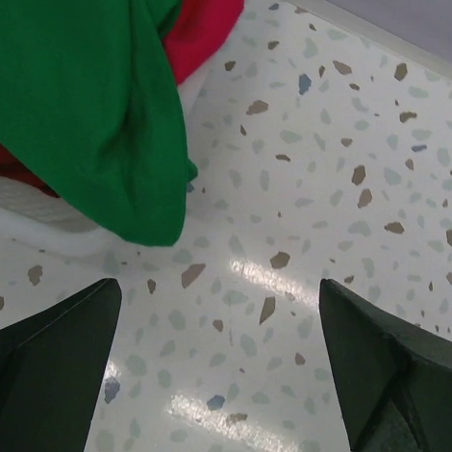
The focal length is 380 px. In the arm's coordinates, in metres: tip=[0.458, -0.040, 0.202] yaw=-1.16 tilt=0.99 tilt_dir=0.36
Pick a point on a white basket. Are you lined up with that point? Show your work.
White basket: at (7, 207)
Going straight down, the gripper lands at: (208, 282)
Error right in the picture ≈ -0.128 m
Error up in the picture ≈ 0.046 m
Picture right, in the arm's axes = (cos(yaw), sin(yaw)) = (cos(-1.16), sin(-1.16)) = (0.399, -0.917)
Picture up, in the arm's axes = (-sin(yaw), cos(yaw)) = (0.917, 0.399)
Move = error right × picture right + error up × picture up = -0.128 × (0.399, -0.917) + 0.046 × (0.917, 0.399) = (-0.009, 0.136) m
New position = tip + move = (0.458, -0.040) + (-0.009, 0.136) = (0.449, 0.096) m
Distance to move = √((-0.009)² + 0.136²) = 0.136 m
Lined up (within 0.02 m)? 0.136 ≥ 0.02, so no
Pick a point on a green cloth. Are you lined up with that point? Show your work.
Green cloth: at (62, 72)
Going straight down, the gripper lands at: (208, 282)
Error right in the picture ≈ -0.091 m
Error up in the picture ≈ 0.121 m
Picture right, in the arm's axes = (cos(yaw), sin(yaw)) = (cos(-1.16), sin(-1.16)) = (0.399, -0.917)
Picture up, in the arm's axes = (-sin(yaw), cos(yaw)) = (0.917, 0.399)
Move = error right × picture right + error up × picture up = -0.091 × (0.399, -0.917) + 0.121 × (0.917, 0.399) = (0.075, 0.132) m
New position = tip + move = (0.458, -0.040) + (0.075, 0.132) = (0.533, 0.092) m
Distance to move = √(0.075² + 0.132²) = 0.152 m
Lined up (within 0.02 m)? 0.152 ≥ 0.02, so no
